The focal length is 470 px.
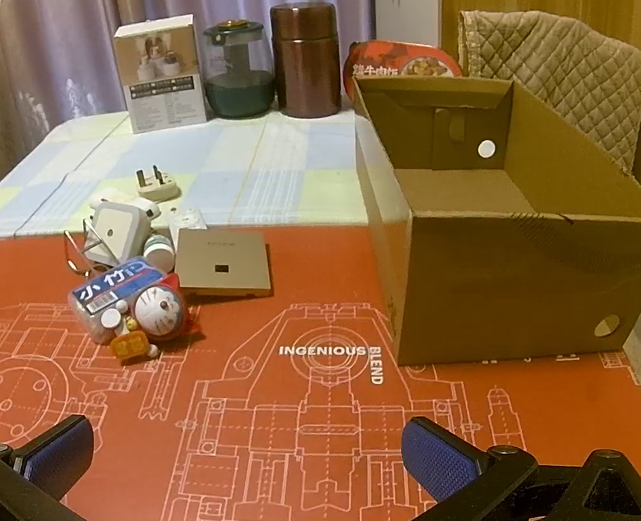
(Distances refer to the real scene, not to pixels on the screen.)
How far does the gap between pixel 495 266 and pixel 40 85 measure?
1929 mm

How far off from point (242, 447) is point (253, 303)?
150 millimetres

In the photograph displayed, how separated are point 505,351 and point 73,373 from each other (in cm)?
35.4

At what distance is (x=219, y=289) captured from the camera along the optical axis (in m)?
0.42

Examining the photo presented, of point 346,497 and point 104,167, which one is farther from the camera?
point 104,167

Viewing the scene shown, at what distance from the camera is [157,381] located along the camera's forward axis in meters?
0.35

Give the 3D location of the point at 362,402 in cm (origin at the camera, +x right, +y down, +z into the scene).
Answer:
(3.2, 10.1, 33.3)

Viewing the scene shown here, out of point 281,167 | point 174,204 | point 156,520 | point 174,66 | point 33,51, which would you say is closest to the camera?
point 156,520

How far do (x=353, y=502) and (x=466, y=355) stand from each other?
0.15 m

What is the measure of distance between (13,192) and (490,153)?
71.5 cm

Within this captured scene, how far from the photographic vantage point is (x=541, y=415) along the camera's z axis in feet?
1.04

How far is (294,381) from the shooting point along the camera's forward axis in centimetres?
35.0

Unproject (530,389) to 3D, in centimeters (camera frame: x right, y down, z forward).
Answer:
(16.7, 9.5, 33.6)

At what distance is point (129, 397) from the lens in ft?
1.09

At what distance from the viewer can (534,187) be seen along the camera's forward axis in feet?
1.78

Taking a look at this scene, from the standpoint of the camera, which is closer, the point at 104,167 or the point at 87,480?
the point at 87,480

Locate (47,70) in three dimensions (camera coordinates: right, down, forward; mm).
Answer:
(-1048, -796, 1574)

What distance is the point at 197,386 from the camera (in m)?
0.34

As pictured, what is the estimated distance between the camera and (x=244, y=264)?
0.45 m

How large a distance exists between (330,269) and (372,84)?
252 millimetres

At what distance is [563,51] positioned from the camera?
76.9 centimetres

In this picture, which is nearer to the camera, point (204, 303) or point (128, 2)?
point (204, 303)

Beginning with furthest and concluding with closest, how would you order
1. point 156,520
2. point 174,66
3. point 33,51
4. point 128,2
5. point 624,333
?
point 33,51, point 128,2, point 174,66, point 624,333, point 156,520
